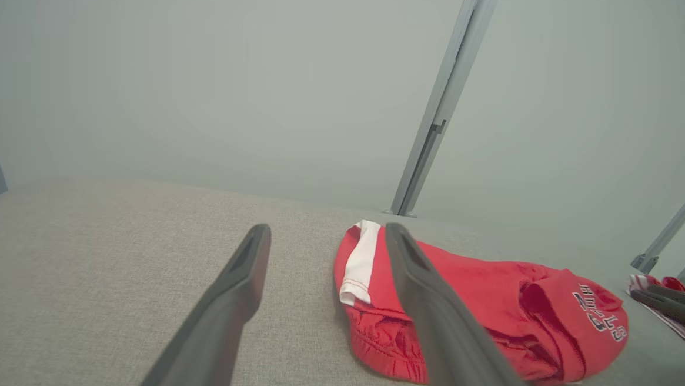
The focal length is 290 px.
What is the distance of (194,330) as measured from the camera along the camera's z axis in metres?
0.061

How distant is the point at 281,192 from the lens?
730 mm

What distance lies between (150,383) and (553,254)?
582 millimetres

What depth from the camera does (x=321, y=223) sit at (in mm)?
389

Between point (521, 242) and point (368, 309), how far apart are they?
39.5cm

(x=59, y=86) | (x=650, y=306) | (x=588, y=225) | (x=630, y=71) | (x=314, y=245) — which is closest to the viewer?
(x=314, y=245)

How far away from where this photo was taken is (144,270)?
0.239 metres

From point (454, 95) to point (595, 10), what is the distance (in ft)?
1.206

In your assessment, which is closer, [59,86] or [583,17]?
[59,86]

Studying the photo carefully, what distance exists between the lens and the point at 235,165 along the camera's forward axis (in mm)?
682

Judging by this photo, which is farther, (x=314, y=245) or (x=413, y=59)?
(x=413, y=59)

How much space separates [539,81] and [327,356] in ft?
2.636

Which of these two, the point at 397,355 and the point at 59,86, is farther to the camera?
the point at 59,86

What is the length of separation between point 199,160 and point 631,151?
1.181 m

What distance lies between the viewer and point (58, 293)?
0.655 ft

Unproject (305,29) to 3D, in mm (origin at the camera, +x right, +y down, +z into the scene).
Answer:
(-76, -333, 580)

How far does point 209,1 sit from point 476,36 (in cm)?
56.6

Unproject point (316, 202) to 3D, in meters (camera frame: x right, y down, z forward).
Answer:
(-0.070, 0.024, 0.758)

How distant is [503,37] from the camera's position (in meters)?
0.653

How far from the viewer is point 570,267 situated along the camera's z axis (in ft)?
1.471

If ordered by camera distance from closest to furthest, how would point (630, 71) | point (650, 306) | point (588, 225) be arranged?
point (650, 306), point (630, 71), point (588, 225)

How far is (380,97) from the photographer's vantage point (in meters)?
0.669

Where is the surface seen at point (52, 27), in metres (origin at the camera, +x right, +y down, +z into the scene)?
(-0.549, -0.314, 0.491)
